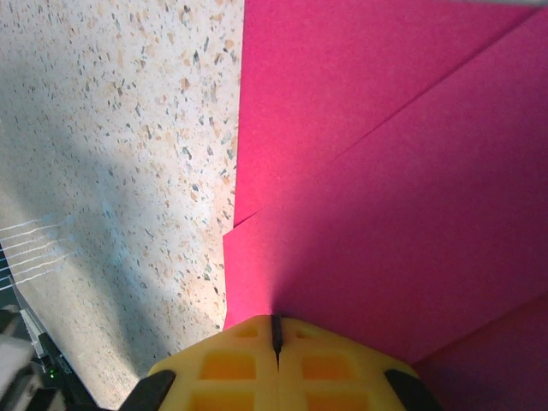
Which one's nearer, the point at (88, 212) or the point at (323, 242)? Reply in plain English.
Pretty sure it's the point at (323, 242).
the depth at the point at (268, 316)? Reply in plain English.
The camera is 8.8 cm from the point at (268, 316).
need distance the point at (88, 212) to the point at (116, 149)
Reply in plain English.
My estimate is 6.7 cm.
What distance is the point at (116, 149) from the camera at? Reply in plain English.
Maybe 13.4 cm.
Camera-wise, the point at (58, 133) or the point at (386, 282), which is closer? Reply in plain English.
The point at (386, 282) is the nearer one.
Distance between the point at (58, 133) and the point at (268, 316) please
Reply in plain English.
approx 16.0 cm
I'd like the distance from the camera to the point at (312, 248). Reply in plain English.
I'd estimate 7.7 cm.
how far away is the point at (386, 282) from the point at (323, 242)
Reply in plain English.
It's about 1.6 cm.
